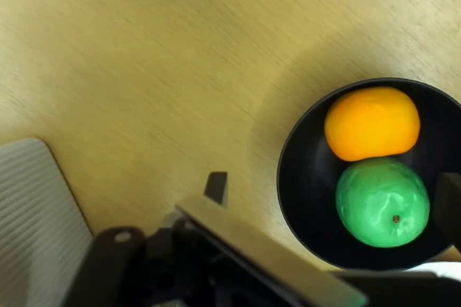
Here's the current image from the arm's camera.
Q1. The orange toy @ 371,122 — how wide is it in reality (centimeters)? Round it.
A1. Close to 8 cm.

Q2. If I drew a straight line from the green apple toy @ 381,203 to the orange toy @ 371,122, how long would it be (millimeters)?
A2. Close to 68 mm.

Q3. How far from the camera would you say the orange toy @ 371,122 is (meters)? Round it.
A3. That's 0.31 m.

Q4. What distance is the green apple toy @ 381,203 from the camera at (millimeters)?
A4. Looks like 317 mm.

